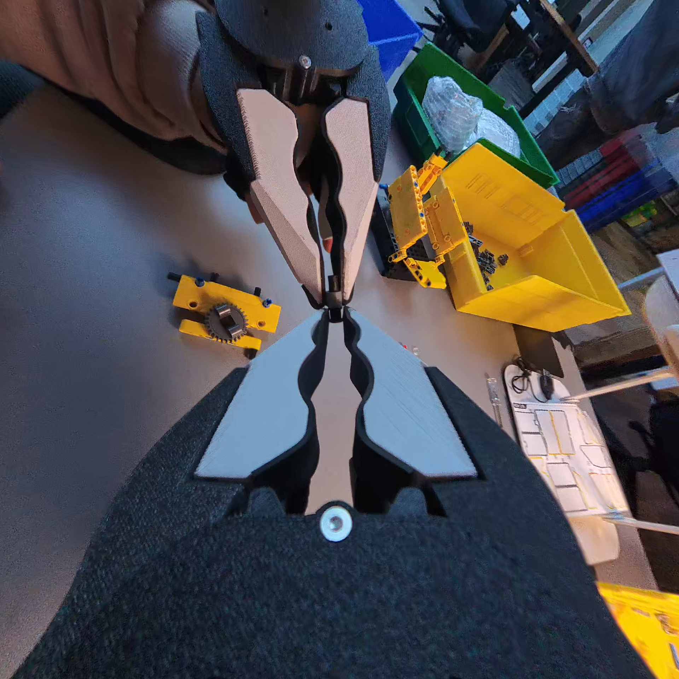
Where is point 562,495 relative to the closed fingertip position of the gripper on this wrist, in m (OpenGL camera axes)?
(0.254, -0.192, -0.172)

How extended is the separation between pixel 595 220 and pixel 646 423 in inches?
110.88

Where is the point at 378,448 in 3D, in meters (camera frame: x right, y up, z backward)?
(0.009, -0.027, -0.069)

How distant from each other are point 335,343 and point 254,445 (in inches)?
7.64

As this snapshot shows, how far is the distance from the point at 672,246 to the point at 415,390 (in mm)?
6147

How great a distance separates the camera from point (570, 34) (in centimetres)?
217.7

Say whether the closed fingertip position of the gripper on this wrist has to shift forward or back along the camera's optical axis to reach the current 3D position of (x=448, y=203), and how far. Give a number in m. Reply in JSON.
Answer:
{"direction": "forward", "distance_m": 0.182}

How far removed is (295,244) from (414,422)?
9.9 cm

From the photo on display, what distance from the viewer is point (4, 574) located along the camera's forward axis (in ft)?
0.405

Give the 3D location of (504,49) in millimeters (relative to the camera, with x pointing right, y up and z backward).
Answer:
(1687, 2964, -2914)

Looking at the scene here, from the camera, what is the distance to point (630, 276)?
155.26 inches

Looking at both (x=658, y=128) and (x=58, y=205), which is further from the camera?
(x=658, y=128)

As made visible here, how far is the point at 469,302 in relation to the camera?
346mm

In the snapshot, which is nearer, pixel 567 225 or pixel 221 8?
pixel 221 8

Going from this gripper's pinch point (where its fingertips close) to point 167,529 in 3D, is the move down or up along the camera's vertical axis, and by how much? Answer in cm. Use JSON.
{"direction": "down", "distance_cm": 5.1}

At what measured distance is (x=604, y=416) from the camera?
6.758 ft

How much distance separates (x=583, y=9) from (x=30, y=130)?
7562mm

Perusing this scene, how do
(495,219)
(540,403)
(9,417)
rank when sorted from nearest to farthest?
(9,417), (540,403), (495,219)

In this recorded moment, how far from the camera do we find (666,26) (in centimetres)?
131.2

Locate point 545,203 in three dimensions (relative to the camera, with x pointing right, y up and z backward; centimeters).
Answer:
(34.7, 23.0, -48.0)

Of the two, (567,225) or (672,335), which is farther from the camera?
(567,225)

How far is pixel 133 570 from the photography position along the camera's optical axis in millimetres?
49

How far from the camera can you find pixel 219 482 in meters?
0.062

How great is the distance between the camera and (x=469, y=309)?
0.380 m

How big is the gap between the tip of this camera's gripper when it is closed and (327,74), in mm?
116

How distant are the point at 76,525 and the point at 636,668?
0.664 ft

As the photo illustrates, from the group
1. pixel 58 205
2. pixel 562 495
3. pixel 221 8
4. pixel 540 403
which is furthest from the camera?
pixel 540 403
